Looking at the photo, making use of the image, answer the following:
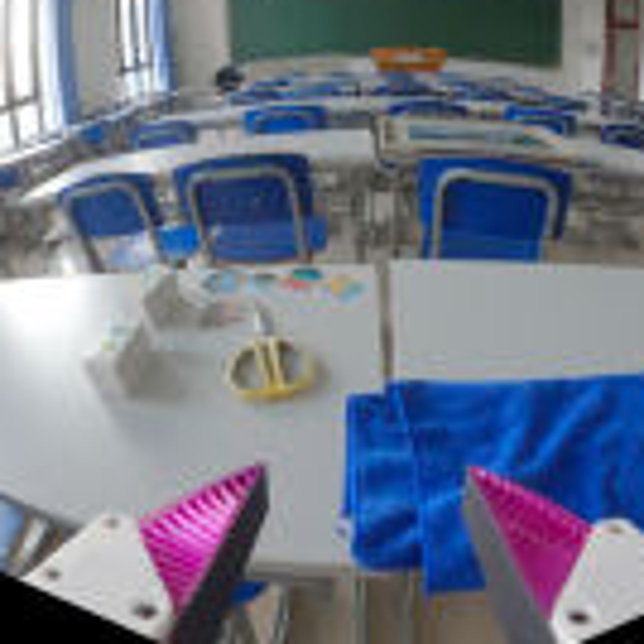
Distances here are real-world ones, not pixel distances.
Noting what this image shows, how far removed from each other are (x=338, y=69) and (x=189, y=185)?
603.2cm

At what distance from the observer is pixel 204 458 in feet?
1.064

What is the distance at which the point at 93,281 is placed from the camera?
59.3 centimetres

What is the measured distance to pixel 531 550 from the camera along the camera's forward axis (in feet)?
0.291

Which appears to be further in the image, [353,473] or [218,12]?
[218,12]

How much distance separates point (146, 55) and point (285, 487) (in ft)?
23.381

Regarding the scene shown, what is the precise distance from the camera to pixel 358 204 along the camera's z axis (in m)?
1.297

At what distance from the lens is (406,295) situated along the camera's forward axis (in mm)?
491

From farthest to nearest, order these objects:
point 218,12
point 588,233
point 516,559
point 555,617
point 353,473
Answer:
point 218,12, point 588,233, point 353,473, point 516,559, point 555,617

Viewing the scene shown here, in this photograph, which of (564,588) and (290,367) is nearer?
(564,588)

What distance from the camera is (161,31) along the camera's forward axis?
505.8 cm

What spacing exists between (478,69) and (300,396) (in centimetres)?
722.3

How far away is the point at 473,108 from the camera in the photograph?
1.776 metres

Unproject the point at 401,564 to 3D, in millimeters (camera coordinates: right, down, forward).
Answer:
(47, 157, 236)

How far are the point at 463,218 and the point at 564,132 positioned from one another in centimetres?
126.4

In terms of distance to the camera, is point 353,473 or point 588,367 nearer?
point 353,473

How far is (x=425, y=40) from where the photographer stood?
545.5cm

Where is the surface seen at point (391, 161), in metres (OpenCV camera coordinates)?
(0.174, -0.418, 1.027)

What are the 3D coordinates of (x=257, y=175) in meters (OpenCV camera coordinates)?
(-0.171, -0.370, 1.019)

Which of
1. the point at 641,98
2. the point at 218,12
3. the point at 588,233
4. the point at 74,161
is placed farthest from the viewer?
the point at 218,12

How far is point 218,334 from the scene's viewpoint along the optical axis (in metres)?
0.460

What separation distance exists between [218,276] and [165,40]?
6864 millimetres

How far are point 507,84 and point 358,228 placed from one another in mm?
3434
